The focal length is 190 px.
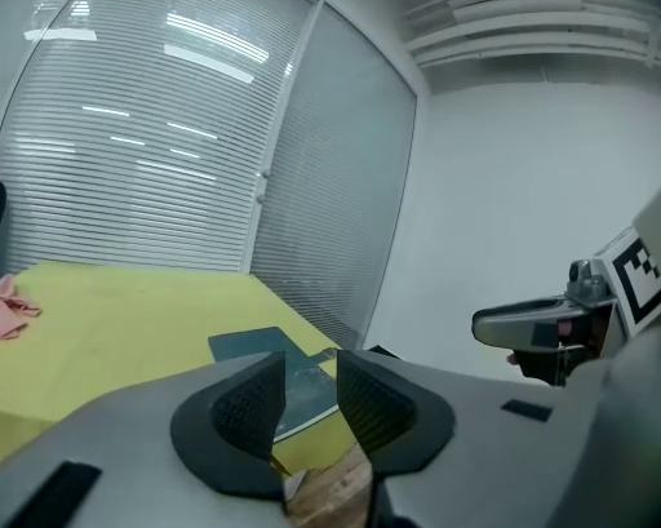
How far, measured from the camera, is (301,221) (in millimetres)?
892

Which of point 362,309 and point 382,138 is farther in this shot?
point 362,309

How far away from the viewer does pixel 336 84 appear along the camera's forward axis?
80.3 cm

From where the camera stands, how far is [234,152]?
1.981 ft

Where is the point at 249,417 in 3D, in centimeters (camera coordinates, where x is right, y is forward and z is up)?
(-3.5, 7.1, -7.1)

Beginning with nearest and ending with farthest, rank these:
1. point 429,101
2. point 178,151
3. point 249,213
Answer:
point 178,151 < point 249,213 < point 429,101

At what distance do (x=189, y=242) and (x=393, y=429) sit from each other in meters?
0.744

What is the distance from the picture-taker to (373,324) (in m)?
1.500

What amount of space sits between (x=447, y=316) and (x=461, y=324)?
0.115 meters

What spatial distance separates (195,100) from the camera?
449mm

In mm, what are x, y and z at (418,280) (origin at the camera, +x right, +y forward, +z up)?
(686, 1458, -132)

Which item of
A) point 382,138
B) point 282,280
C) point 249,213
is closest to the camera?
point 249,213

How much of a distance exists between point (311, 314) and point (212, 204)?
764 mm

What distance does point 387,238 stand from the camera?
1398mm

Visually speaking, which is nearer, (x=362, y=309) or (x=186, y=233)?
(x=186, y=233)

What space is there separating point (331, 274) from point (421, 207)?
98.3 cm

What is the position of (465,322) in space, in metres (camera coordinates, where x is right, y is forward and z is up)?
(0.954, 1.224, -0.411)

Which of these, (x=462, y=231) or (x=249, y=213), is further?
(x=462, y=231)

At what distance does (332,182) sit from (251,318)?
788 millimetres

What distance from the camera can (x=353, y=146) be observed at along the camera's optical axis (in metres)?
0.979

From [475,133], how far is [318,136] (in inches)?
54.02

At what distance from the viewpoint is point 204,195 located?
57.6 centimetres

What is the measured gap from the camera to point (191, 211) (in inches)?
22.01
